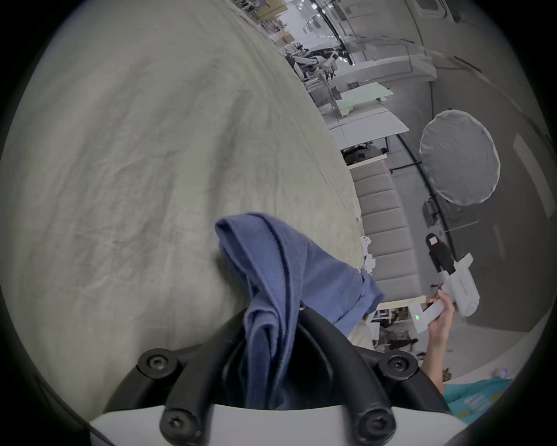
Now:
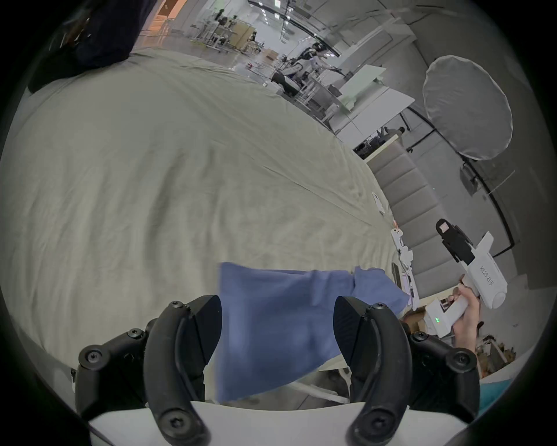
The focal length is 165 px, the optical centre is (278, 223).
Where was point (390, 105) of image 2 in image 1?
[382, 126]
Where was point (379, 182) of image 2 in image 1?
[356, 191]
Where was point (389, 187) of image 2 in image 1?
[364, 198]
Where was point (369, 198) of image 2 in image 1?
[351, 203]
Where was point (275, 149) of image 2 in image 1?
[306, 131]
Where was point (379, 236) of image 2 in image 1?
[355, 240]
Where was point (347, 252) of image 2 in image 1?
[344, 249]
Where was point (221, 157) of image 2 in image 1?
[276, 116]
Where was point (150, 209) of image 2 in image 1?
[214, 137]
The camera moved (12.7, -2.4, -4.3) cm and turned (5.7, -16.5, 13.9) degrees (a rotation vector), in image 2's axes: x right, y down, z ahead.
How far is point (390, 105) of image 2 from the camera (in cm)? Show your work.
Match in image 1: (382, 126)
Lens distortion: too large to triangulate
Depth ≈ 202.2 cm
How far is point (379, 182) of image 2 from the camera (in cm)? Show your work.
Match in image 1: (356, 191)
Lens distortion: too large to triangulate
Depth ≈ 108.4 cm
